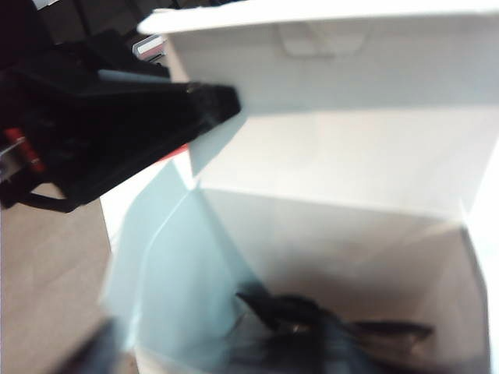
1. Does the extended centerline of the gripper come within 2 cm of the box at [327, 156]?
no
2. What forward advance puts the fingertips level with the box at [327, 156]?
0.068 m
